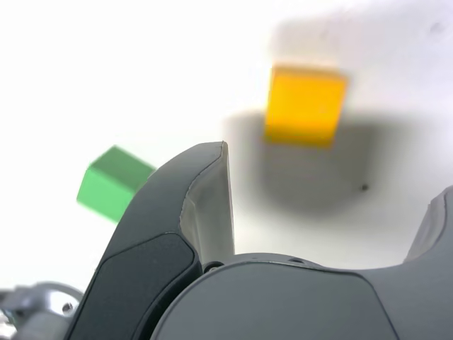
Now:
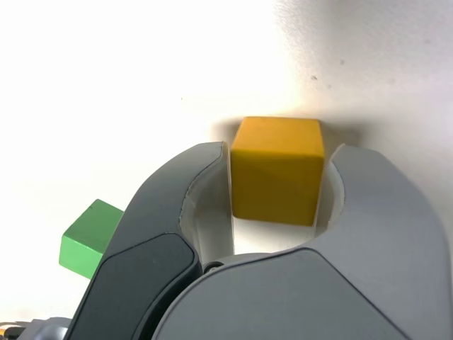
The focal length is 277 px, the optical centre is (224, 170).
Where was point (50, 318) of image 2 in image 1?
[37, 284]
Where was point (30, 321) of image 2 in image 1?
[12, 287]
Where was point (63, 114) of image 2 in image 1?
[100, 58]
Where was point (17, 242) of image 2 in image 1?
[19, 195]
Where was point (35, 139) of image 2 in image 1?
[65, 82]
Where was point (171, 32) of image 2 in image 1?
out of view
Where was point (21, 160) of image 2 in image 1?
[45, 104]
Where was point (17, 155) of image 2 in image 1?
[42, 98]
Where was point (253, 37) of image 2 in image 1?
out of view
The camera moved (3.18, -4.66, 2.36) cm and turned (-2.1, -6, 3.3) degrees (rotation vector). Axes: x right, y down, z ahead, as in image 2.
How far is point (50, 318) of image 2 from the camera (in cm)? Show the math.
Same point in image 1: (37, 284)
Lens distortion: small
Corrected for the turn = (37, 284) rotated by (2.1, 6, -3.3) degrees = (85, 275)
Shift in y = 275 - 318 = -43 px
Pixels from centre = 275 - 170 = 105 px
Depth = (focal length · move down - pixels from centre · move ahead) / shift = (277 · (-4.66) - 105 · 2.36) / (-43) = (-1290.82 - 247.8) / (-43) = -1538.62 / (-43) = 35.8 cm
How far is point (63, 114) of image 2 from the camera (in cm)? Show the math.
Same point in image 1: (100, 58)
Lens distortion: small
Corrected for the turn = (100, 58) rotated by (2.1, 6, -3.3) degrees = (126, 57)
Shift in x = 126 - 63 = 63 px
Pixels from centre = 126 - 224 = -98 px
Depth = (focal length · move right - pixels from centre · move ahead) / shift = (277 · 3.18 - (-98) · 2.36) / 63 = (880.86 - (-231.28)) / 63 = 1112.14 / 63 = 17.7 cm
